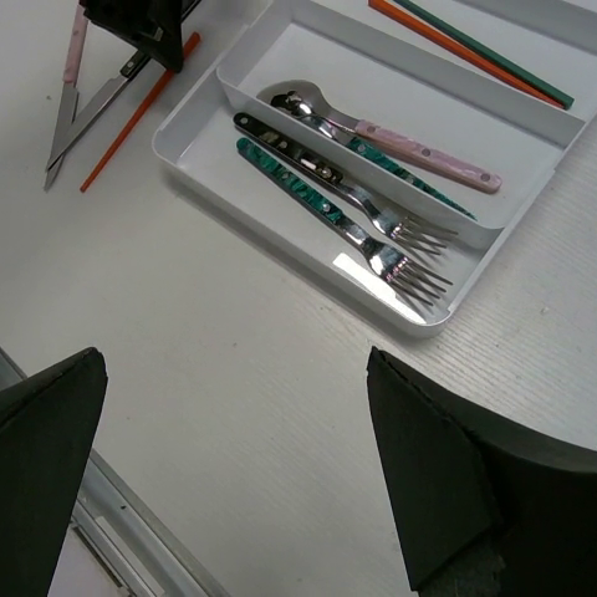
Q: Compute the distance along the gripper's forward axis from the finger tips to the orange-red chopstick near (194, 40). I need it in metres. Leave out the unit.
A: 0.412
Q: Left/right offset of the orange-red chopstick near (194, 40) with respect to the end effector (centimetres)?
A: left by 5.6
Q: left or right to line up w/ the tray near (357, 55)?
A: right
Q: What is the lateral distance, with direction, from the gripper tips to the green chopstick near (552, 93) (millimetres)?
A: right by 226
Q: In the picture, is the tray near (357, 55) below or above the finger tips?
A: above
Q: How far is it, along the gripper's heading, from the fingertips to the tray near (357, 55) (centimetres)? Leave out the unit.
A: 34.6
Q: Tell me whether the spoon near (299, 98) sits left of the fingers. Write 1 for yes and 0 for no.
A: 0
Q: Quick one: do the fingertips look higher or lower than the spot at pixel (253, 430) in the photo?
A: higher
